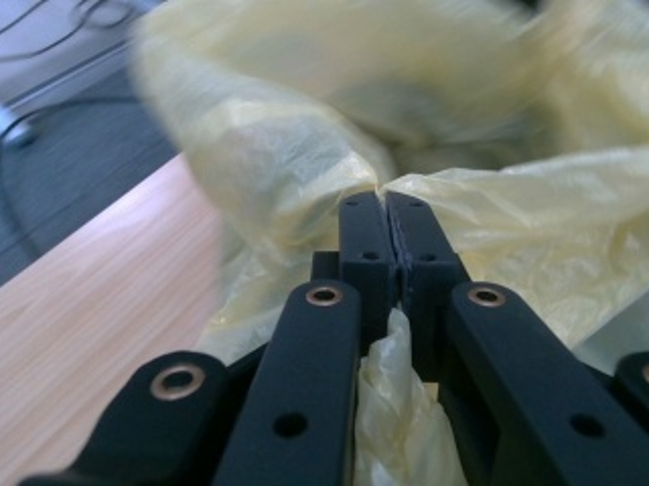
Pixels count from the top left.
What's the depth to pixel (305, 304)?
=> About 2.9 inches from the camera.
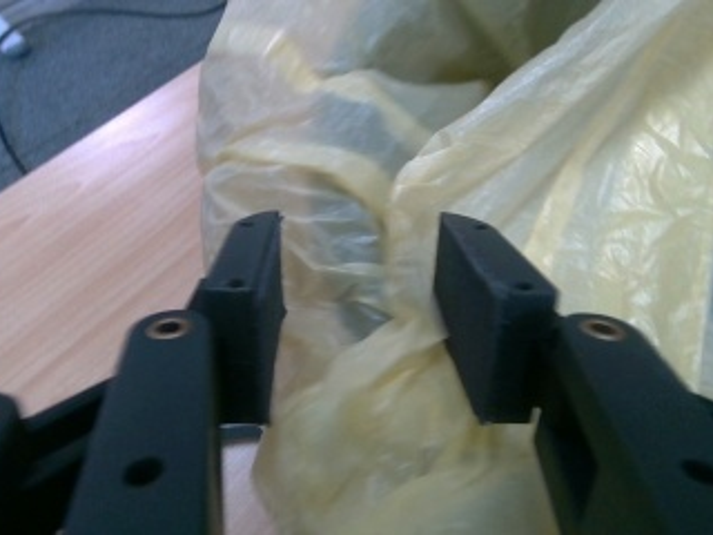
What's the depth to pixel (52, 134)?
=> About 46.3 inches from the camera.
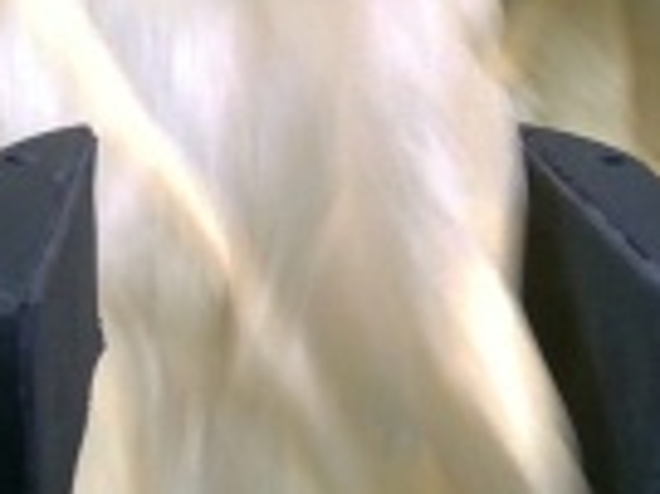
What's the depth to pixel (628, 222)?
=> About 3.7 inches from the camera.
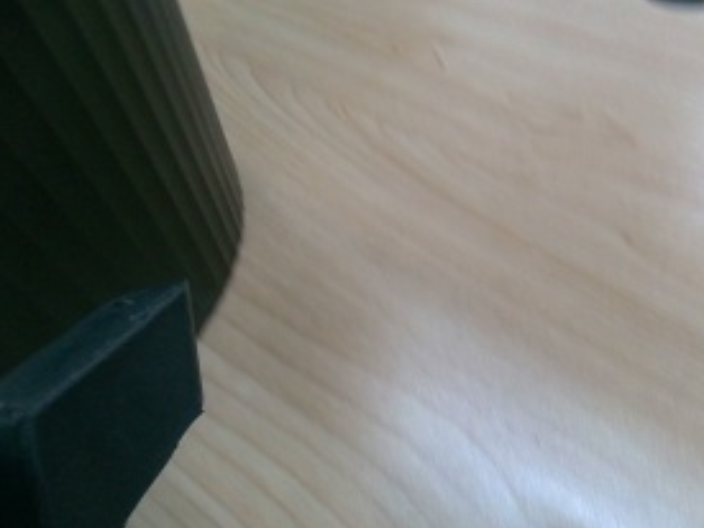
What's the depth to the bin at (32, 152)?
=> About 5.0 inches from the camera.
